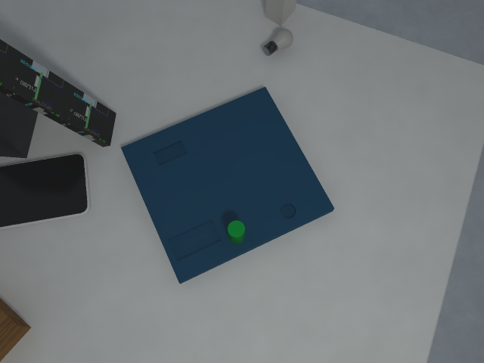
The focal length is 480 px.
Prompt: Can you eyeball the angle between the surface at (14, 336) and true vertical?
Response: roughly 1 deg

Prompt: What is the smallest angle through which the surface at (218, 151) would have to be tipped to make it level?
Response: roughly 0 deg

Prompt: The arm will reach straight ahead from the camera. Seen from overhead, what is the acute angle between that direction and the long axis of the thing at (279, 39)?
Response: roughly 50 deg

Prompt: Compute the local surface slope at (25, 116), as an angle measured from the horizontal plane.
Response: roughly 90 deg

